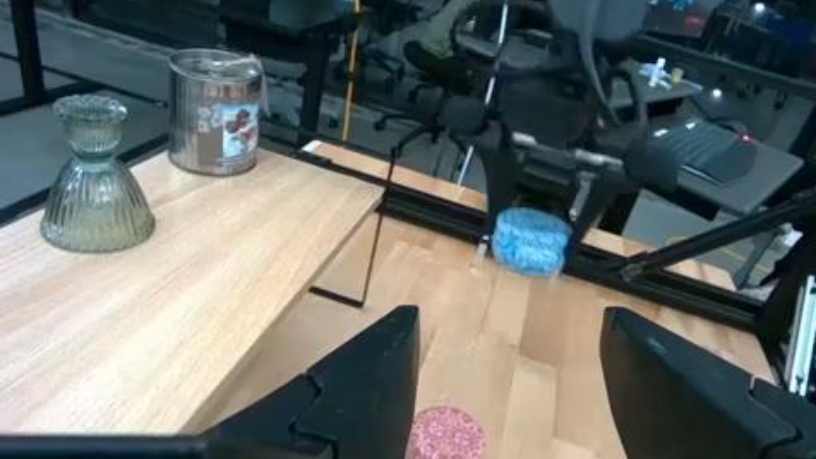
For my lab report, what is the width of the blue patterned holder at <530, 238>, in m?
approximately 0.056 meters
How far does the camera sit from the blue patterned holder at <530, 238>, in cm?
approximately 42.8 centimeters
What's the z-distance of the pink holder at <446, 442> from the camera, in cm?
approximately 44.1 centimeters
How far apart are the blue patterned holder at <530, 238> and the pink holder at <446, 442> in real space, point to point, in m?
approximately 0.175 meters
